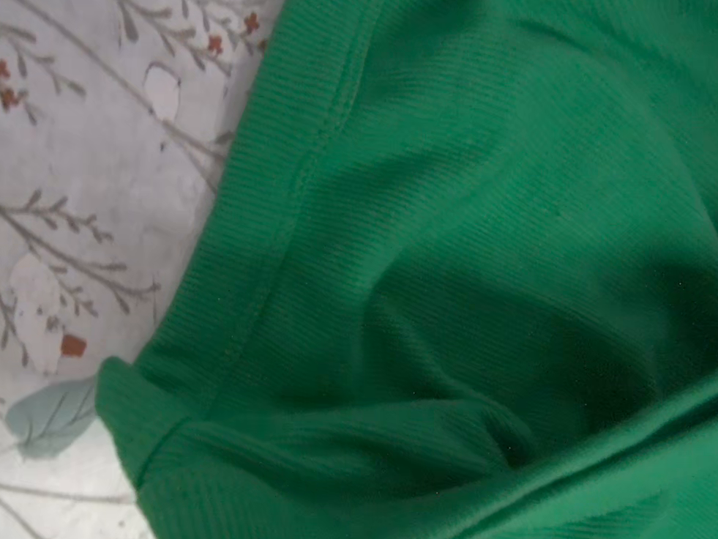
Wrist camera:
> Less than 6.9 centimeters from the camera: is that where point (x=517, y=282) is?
No.
